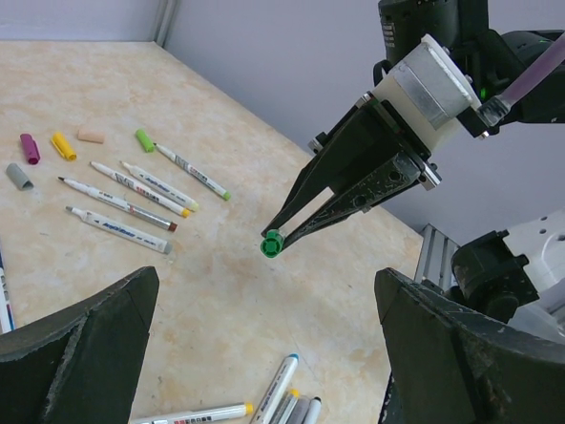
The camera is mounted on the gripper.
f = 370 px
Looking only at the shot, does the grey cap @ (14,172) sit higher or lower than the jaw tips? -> In the shot, the grey cap @ (14,172) appears higher than the jaw tips.
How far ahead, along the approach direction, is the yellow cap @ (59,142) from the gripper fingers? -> Around 27.2 cm to go.
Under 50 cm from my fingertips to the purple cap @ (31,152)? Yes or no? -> yes
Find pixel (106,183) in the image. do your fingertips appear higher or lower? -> The fingertips are lower in the image.
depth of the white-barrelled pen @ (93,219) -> 37.6 cm or so.
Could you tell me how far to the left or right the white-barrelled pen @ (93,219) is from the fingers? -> Something like 17.6 cm left.
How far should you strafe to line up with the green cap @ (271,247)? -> That's 0.3 cm right.
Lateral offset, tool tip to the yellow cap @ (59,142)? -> Looks like 24.3 cm left.
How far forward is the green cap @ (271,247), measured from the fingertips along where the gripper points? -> I'd say 5.1 cm.
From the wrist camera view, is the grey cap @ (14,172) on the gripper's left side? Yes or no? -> yes
